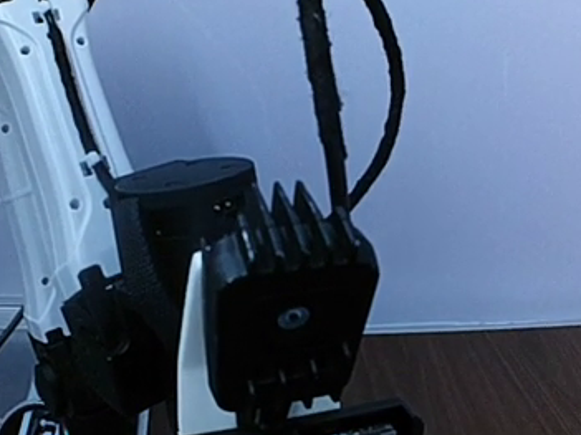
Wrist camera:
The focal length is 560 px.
Prompt: So how far away from us is point [154, 126] in this picture? Report lengths in mm. Answer in JSON.
Response: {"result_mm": 560}

Prompt: What depth does the camera see point [556, 210] at? Report lengths in mm. Answer in JSON.
Response: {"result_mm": 674}

Prompt: Looking at this photo, what's the depth of point [307, 159]? Report lengths in mm. Answer in JSON.
Response: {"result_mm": 598}

Prompt: How much distance lies between point [556, 210] and point [358, 270], point to point? Report lengths in mm. Answer in JSON.
Response: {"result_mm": 653}

Prompt: Does point [358, 270] or point [143, 424] sit farther from the camera? Answer in JSON.
Response: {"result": "point [143, 424]"}

Prompt: From the camera, how far is point [535, 262]? Report lengths in mm. Answer in JSON.
Response: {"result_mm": 709}

